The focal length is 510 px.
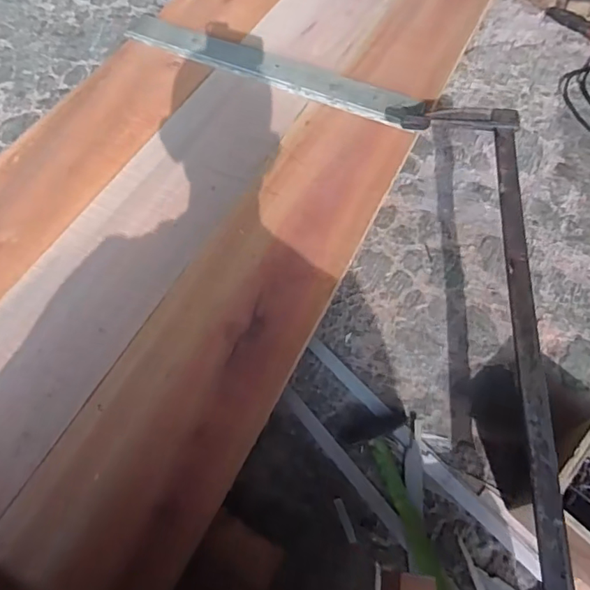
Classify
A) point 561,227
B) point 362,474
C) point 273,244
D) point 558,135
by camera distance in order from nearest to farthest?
point 362,474
point 273,244
point 561,227
point 558,135

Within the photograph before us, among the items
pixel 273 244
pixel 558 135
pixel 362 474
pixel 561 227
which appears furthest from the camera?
pixel 558 135

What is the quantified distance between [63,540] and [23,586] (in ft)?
0.161

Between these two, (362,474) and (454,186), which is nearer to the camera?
(362,474)

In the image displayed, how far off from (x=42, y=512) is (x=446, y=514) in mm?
460

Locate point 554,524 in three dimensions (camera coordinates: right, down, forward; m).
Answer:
(0.251, 0.222, 0.511)

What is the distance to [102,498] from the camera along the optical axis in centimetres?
54.6

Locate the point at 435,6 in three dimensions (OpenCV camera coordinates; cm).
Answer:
(27.8, -57.7, 99.1)

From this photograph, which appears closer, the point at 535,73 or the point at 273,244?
the point at 273,244

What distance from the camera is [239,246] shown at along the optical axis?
712 mm

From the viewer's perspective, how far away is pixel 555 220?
822mm

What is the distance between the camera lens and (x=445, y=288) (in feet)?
2.518

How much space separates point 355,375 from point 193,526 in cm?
28.5

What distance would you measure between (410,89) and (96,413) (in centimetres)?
71.6

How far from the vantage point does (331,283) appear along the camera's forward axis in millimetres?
684

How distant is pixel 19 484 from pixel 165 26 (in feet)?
2.712

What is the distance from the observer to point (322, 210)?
0.747m

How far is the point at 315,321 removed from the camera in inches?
25.97

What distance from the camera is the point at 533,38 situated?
1.038 m

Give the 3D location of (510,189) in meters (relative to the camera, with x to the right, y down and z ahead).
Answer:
(0.291, -0.145, 0.691)

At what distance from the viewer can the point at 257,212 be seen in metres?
0.742

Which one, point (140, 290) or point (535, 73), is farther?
point (535, 73)

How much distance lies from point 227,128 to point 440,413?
547 mm
